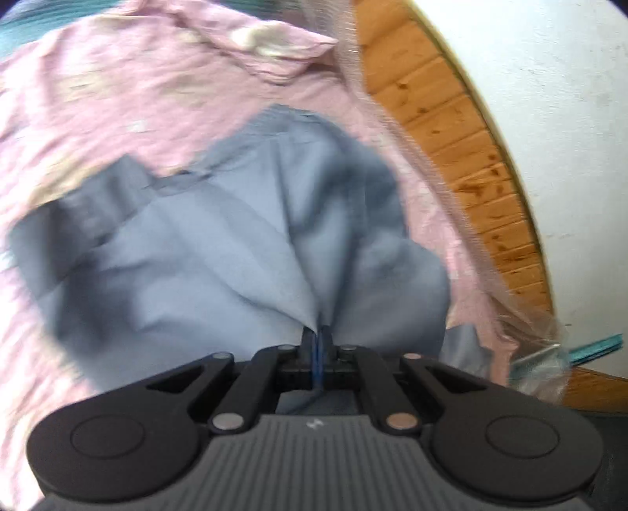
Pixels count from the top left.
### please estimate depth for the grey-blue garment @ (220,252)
That's 6.2 inches.

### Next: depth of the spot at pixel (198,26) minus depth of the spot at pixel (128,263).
Roughly 2.6 inches farther from the camera.

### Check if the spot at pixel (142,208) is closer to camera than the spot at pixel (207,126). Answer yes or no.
Yes

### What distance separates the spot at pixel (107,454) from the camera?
Roughly 1.5 inches from the viewpoint.

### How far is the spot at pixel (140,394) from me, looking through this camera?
The camera is 2.4 inches from the spot at pixel (140,394).

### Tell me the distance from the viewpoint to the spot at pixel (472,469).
It's 1.5 inches away.

